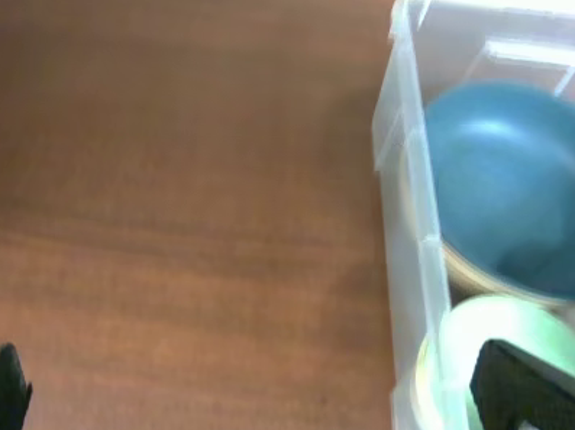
(1) Is the blue bowl at x=545, y=199 leftward or rightward of the gripper?
Solution: right
(2) How much approach distance remains between the fingertips and the blue bowl at x=545, y=199, in centimeters? Leave out the unit.
Solution: 31.6
